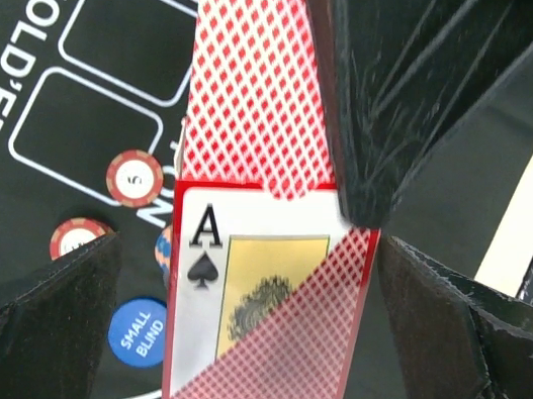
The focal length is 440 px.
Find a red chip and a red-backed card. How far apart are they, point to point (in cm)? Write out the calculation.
Red chip: at (132, 176), depth ≈ 30.6 cm
Red-backed card: at (270, 261), depth ≈ 12.9 cm
Offset in the image plane ≈ 10.1 cm
Depth offset = 30.6 − 12.9 = 17.7 cm
Distance = √(offset in the image plane² + depth offset²) = √(10.1² + 17.7²) = 20.4 cm
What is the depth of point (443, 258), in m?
0.323
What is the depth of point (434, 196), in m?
0.322
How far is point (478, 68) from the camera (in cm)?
11.3
